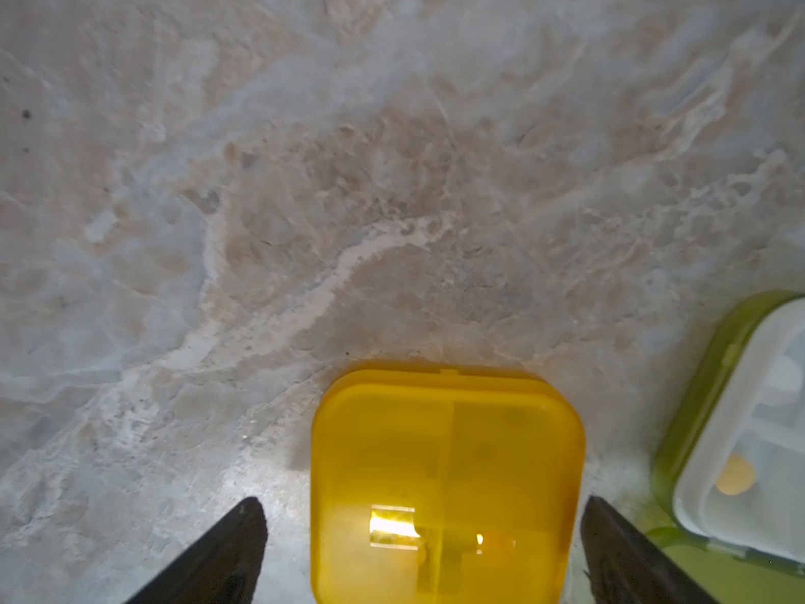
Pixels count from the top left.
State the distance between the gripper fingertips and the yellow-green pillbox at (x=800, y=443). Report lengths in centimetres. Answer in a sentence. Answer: Right now, the yellow-green pillbox at (x=800, y=443) is 10.8 cm from the gripper tips.
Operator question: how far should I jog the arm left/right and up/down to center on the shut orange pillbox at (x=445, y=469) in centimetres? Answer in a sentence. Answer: Depth aside, aligning with the shut orange pillbox at (x=445, y=469) needs a move of 0.7 cm right and 1.0 cm up.
